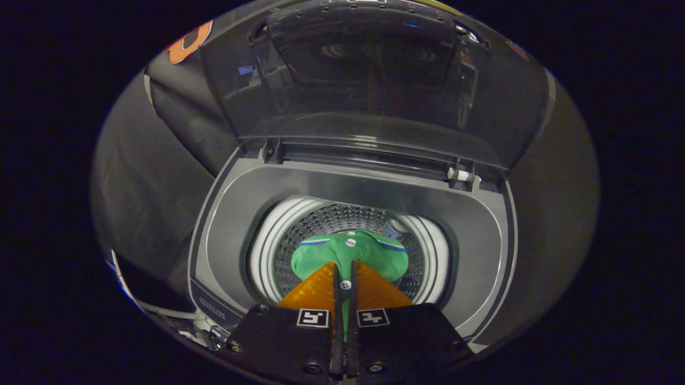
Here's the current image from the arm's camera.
From where the picture was taken, the spot at (277, 137) is about 0.189 m away.
From where the picture was taken, the spot at (308, 121) is about 0.172 m away.
From where the picture was taken, the spot at (452, 163) is about 0.169 m away.
From where the picture was taken, the spot at (234, 113) is about 0.166 m away.
